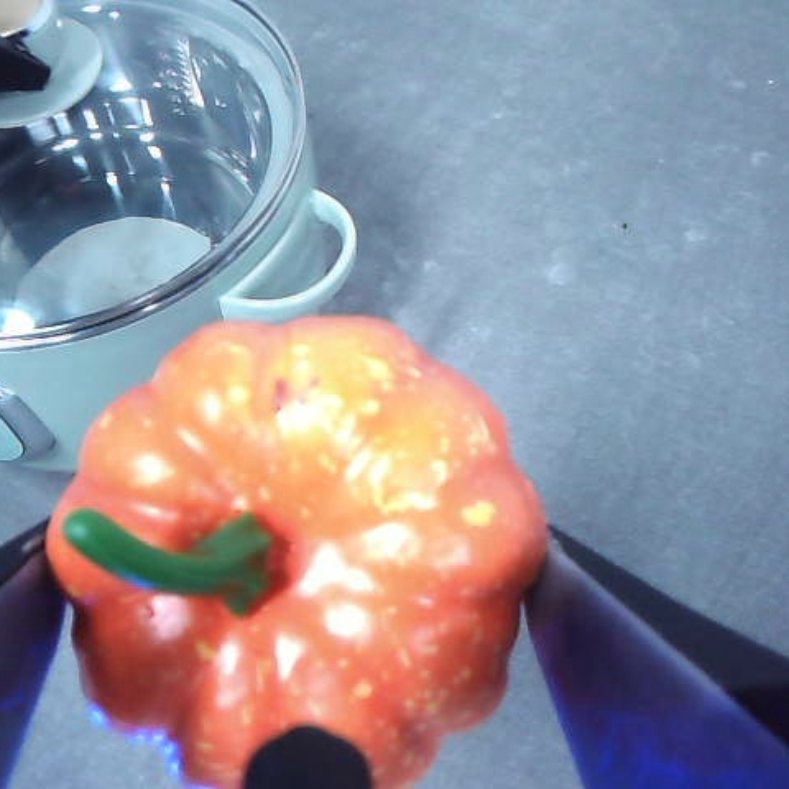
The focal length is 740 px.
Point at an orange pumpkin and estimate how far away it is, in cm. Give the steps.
Pixel: (316, 544)
Edges: (48, 553), (543, 553)
Size in the image = 543 − 48 = 495 px
Real size ≈ 6.6 cm
Depth = focal length × real size ÷ size in the image = 740 × 6.6 ÷ 495 = 9.9 cm
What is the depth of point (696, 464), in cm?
38.5
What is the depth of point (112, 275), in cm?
44.6
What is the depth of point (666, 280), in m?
0.44
